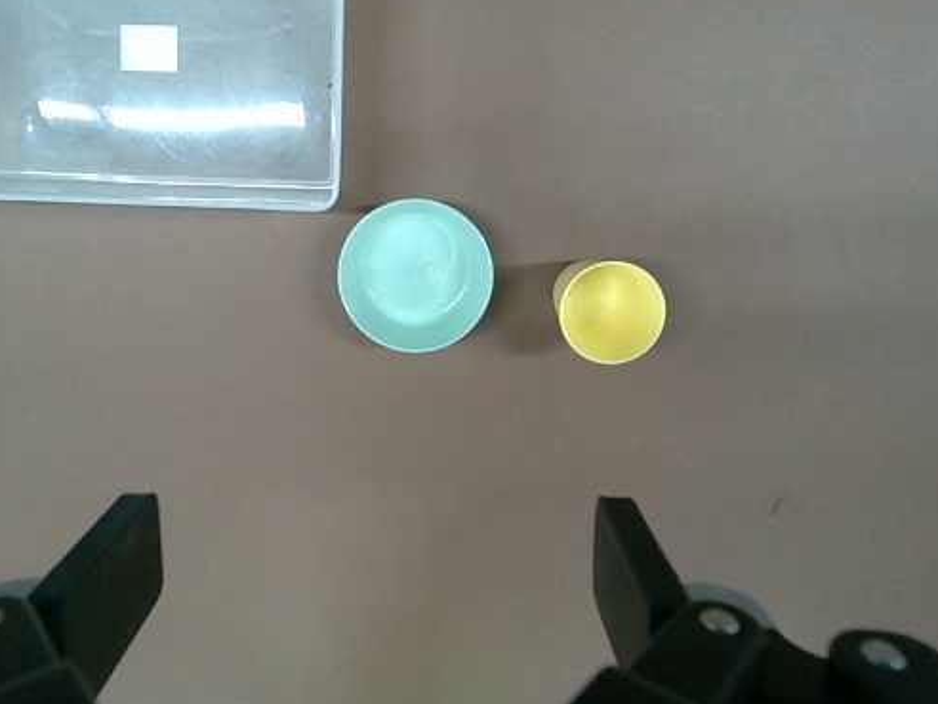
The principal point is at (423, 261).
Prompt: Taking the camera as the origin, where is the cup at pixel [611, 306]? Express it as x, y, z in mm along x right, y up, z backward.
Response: [149, -35, -590]

